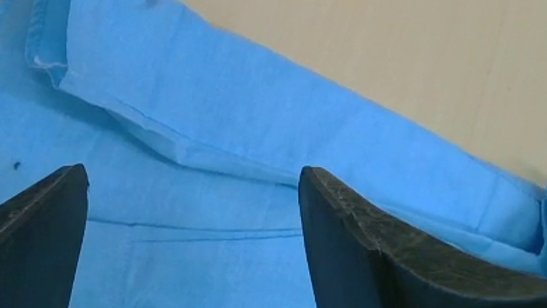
| the blue cloth near (x=192, y=124) forward offset from the jaw tips along the tool axis | 98 millimetres |
